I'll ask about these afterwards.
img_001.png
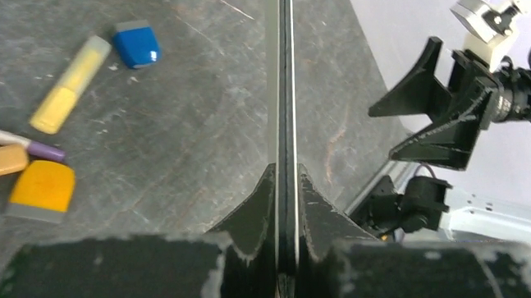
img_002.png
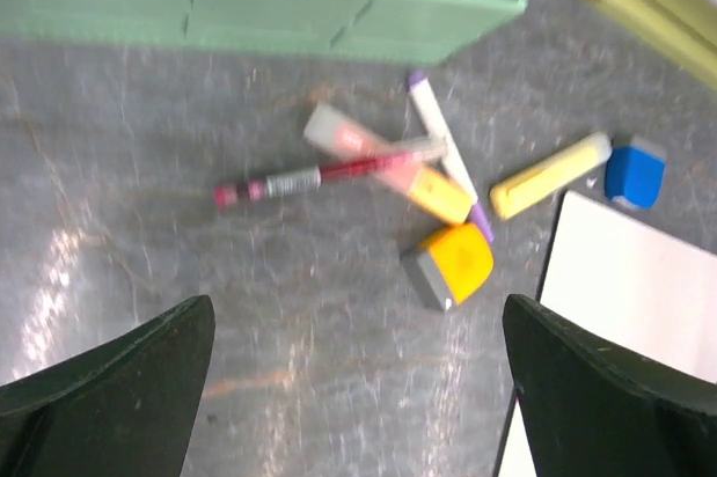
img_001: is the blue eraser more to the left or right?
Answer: Left.
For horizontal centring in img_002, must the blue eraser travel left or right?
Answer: Left.
